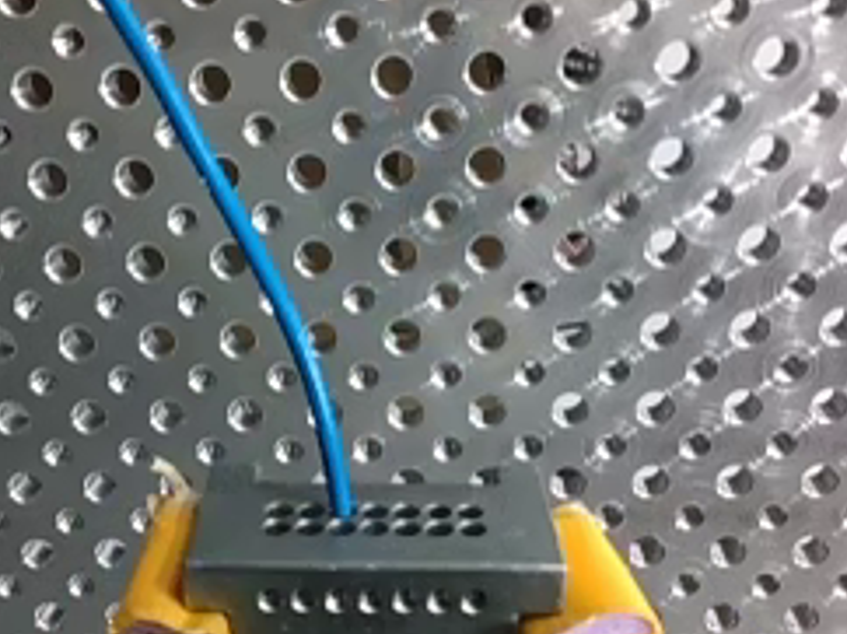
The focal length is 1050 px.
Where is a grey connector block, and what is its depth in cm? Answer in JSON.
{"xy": [421, 572], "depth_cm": 12.4}
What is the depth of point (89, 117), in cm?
23.7
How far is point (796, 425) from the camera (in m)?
0.253
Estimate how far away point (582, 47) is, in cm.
22.4
